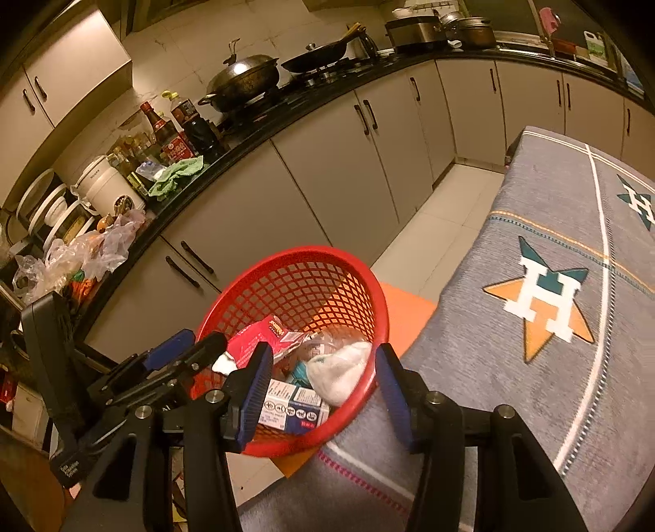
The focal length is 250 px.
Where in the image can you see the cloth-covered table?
[553,327]

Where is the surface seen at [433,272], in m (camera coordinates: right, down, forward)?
(0.487, -0.041, 1.027)

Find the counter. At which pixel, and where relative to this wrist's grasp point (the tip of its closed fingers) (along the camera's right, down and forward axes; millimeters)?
[155,219], offset (-403, -186, 366)

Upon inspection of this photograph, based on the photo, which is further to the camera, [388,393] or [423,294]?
[423,294]

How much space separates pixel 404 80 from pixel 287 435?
1.28m

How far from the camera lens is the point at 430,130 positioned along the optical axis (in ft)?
3.48

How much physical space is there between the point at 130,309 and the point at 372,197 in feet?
3.12

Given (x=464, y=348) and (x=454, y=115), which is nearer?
(x=464, y=348)

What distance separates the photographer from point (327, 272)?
0.27 metres

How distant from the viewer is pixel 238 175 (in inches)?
23.56

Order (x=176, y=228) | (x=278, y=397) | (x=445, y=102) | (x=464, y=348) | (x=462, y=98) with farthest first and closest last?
1. (x=445, y=102)
2. (x=462, y=98)
3. (x=176, y=228)
4. (x=278, y=397)
5. (x=464, y=348)

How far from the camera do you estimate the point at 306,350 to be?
0.27m

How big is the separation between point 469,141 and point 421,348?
1611mm

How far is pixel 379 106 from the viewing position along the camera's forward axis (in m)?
0.80

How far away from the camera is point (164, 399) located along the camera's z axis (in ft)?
0.35

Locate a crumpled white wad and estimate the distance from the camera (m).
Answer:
[340,374], 0.189 m

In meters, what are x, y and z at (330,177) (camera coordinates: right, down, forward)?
(0.026, -0.354, 0.801)

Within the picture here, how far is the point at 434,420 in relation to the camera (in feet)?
0.22

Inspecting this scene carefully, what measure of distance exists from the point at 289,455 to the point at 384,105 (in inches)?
43.54

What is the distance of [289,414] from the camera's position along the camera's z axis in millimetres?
203

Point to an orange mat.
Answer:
(405, 303)
